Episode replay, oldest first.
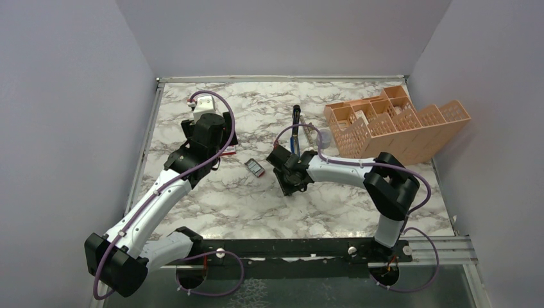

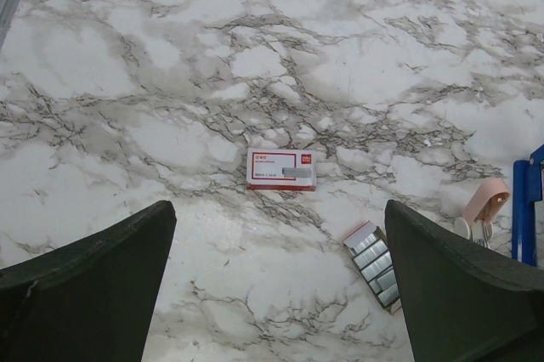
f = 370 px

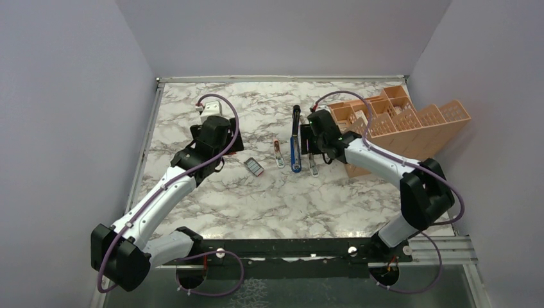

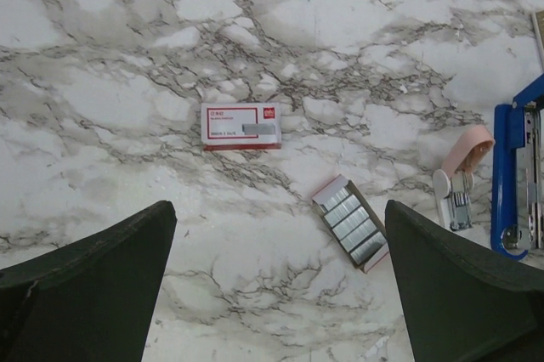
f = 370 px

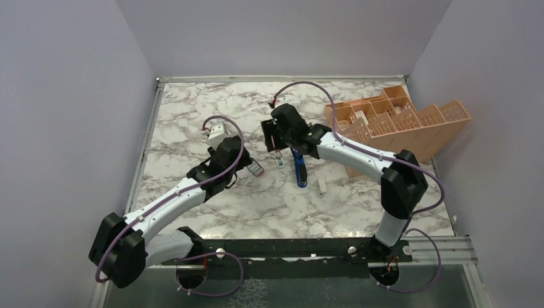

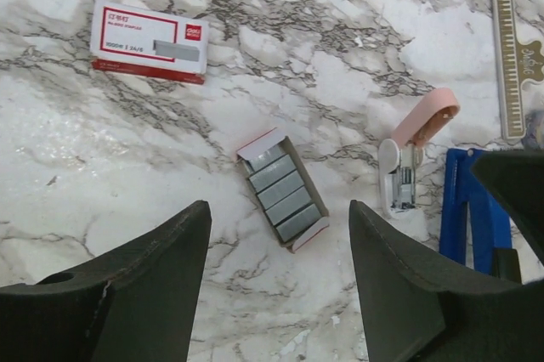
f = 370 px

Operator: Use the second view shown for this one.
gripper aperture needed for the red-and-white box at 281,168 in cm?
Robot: 3.9
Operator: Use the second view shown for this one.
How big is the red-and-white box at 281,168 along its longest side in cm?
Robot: 6.6
